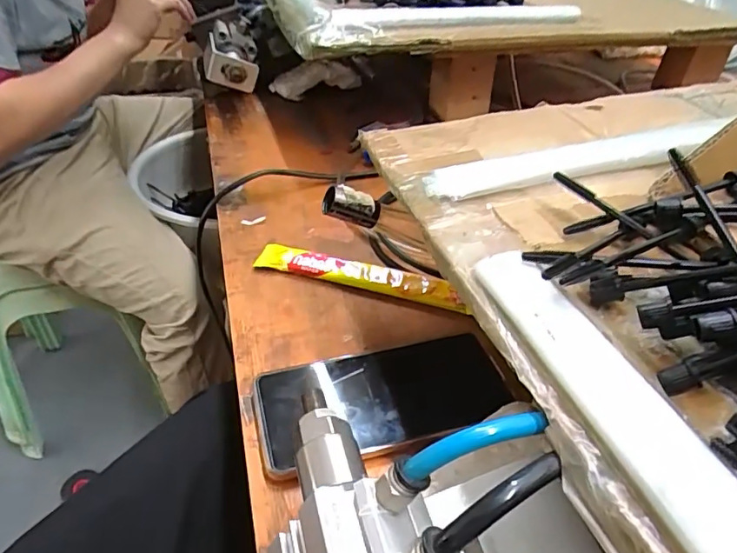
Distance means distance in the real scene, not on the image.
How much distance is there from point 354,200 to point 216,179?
27.3 cm

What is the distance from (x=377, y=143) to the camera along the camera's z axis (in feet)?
1.189

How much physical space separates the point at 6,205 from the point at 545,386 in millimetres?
838

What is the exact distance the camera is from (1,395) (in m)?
1.000

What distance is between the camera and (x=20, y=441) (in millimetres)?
1070

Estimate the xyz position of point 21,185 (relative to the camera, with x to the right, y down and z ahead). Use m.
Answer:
(-0.518, -0.136, 0.772)

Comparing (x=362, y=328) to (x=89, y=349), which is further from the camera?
(x=89, y=349)

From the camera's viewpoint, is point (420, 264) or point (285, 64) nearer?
point (420, 264)

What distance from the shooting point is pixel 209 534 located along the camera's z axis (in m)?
0.413

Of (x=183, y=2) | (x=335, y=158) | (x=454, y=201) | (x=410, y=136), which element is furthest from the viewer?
(x=183, y=2)

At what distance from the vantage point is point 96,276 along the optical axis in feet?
2.508

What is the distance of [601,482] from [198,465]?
1.150 ft

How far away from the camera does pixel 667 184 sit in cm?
27.2

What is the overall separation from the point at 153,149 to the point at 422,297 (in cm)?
89.1

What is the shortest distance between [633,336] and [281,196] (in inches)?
16.01

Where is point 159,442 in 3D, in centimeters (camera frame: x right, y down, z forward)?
(-17.0, 13.5, 42.2)

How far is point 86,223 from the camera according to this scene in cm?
74.2

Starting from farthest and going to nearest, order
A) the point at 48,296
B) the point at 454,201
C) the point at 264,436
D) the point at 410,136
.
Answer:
1. the point at 48,296
2. the point at 410,136
3. the point at 264,436
4. the point at 454,201

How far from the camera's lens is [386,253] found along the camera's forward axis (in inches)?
18.59

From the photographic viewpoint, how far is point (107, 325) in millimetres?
1410

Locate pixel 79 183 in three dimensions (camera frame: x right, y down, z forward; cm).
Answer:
(-45.0, -14.4, 80.6)

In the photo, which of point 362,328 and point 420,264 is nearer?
point 362,328

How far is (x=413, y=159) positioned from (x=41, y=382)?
1.420 m
